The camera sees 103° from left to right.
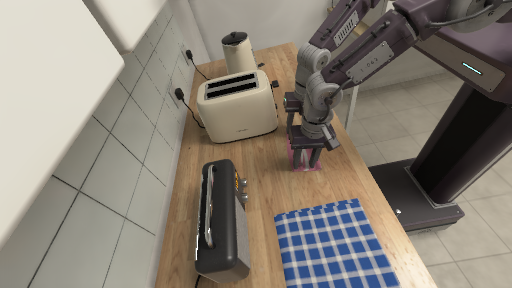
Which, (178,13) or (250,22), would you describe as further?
(250,22)

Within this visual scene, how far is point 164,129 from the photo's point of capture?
717 mm

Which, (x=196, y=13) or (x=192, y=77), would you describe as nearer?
(x=192, y=77)

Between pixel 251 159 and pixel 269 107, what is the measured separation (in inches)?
7.39

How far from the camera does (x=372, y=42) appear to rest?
351 mm

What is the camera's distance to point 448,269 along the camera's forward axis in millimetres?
1117

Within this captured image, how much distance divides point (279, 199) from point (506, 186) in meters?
1.720

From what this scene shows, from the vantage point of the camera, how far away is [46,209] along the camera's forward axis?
1.017ft

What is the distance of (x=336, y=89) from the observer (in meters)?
0.405

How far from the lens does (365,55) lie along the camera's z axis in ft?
1.195

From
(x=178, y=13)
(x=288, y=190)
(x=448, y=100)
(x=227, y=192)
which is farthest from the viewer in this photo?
(x=448, y=100)

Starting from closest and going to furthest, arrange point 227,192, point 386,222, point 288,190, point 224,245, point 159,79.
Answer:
point 224,245
point 227,192
point 386,222
point 288,190
point 159,79

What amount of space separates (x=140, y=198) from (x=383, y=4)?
138.9 centimetres

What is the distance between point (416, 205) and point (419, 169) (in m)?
0.201

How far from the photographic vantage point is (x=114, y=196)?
1.447 ft

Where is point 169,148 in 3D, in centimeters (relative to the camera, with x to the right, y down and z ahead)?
(-30.5, 1.6, 72.4)

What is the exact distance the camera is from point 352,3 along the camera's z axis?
47.7 cm

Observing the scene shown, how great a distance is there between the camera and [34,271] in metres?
0.280

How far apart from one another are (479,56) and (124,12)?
2.460 ft

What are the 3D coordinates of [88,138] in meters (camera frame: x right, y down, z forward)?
(-0.333, -0.011, 0.408)

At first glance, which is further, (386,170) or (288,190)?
(386,170)

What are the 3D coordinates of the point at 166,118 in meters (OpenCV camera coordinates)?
(-0.326, -0.093, 0.749)

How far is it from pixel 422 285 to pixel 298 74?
0.549 meters
